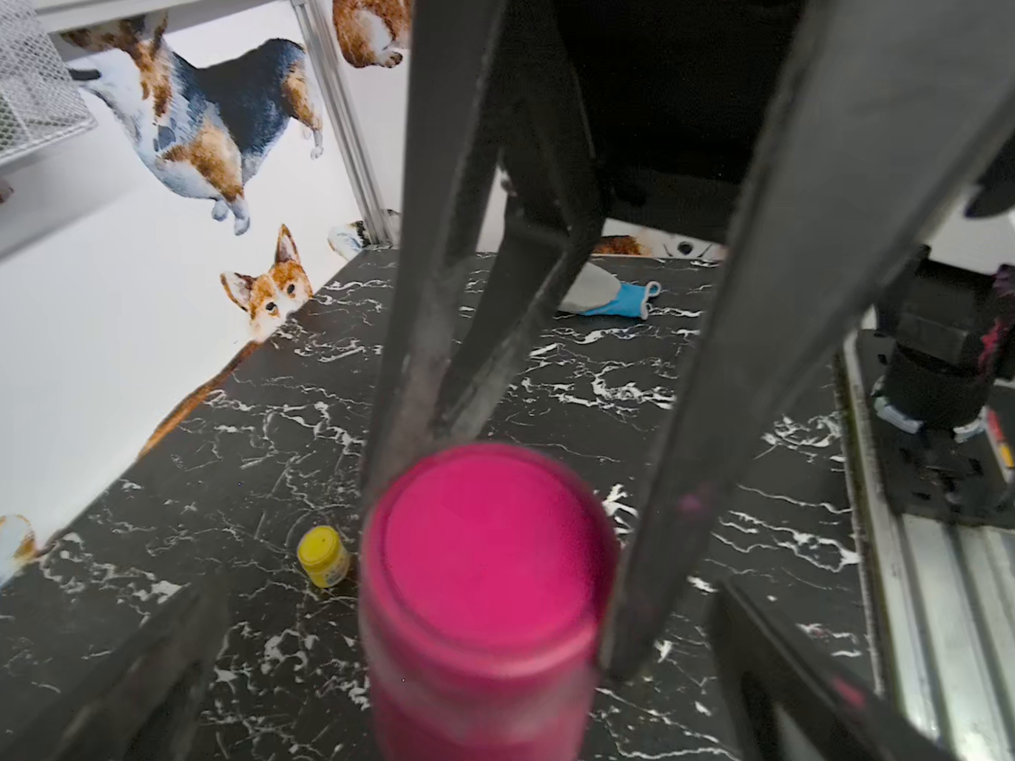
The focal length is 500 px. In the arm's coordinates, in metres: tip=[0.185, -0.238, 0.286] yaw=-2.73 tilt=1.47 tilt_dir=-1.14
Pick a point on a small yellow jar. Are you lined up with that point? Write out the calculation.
Small yellow jar: pixel (322, 556)
Going straight down, the gripper lands: below the image
Error right in the image ≈ -0.170 m
Error up in the image ≈ 0.185 m
Image right, in the arm's axes = (cos(yaw), sin(yaw)) = (cos(-2.73), sin(-2.73)) = (-0.916, -0.400)
Image up, in the arm's axes = (-sin(yaw), cos(yaw)) = (0.400, -0.916)
Move = error right · image right + error up · image up = -0.170 · (-0.916, -0.400) + 0.185 · (0.400, -0.916) = (0.230, -0.101) m
Target = tip + move = (0.185, -0.238) + (0.230, -0.101) = (0.415, -0.339) m
Distance to move = √(0.230² + (-0.101)²) = 0.251 m
Lined up (within 0.02 m)? 0.251 ≥ 0.02, so no
